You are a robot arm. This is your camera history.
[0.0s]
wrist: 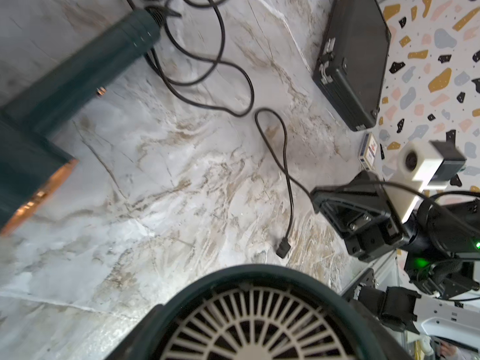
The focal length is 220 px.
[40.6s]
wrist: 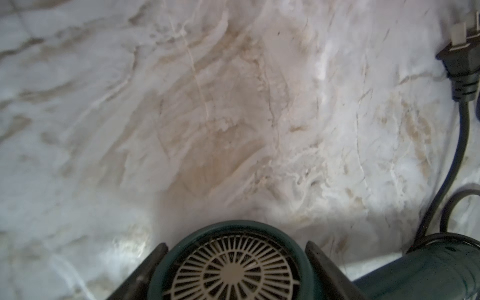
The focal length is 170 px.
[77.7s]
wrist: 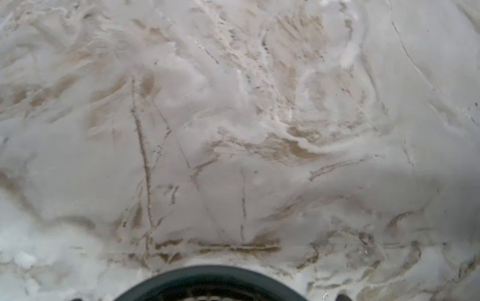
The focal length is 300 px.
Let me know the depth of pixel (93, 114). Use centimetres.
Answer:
In camera coordinates, pixel (93, 114) has a depth of 18.3 cm.
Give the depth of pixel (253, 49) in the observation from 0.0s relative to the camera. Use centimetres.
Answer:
Along the camera's viewing axis, pixel (253, 49) in the observation from 0.0s is 39.5 cm out.
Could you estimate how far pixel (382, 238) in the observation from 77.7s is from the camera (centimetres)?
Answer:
The estimated depth of pixel (382, 238) in the observation from 77.7s from the camera is 21.8 cm.
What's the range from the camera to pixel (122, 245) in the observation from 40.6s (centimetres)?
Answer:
Seen from the camera, pixel (122, 245) in the observation from 40.6s lies at a depth of 9.4 cm.
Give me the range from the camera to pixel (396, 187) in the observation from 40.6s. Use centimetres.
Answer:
The distance between the lens and pixel (396, 187) in the observation from 40.6s is 13.9 cm.
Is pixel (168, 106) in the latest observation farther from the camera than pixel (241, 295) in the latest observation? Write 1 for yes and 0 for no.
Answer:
1
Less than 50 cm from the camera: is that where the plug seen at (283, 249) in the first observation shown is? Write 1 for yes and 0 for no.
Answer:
1
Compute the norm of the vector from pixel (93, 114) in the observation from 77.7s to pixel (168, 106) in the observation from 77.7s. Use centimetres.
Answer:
Pixel (168, 106) in the observation from 77.7s lies at a distance from pixel (93, 114) in the observation from 77.7s of about 4.6 cm.
